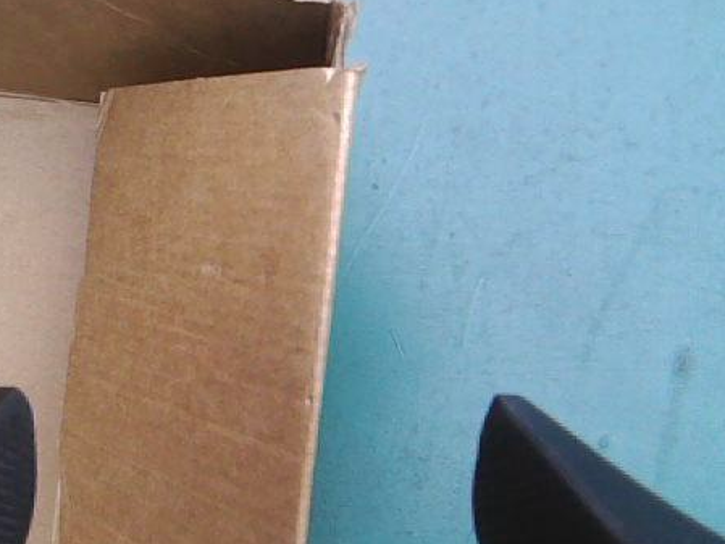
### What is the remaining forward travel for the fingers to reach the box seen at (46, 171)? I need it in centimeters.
17.4 cm in the pointing direction.

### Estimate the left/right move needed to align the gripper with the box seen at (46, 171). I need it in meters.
Approximately 0.074 m left.

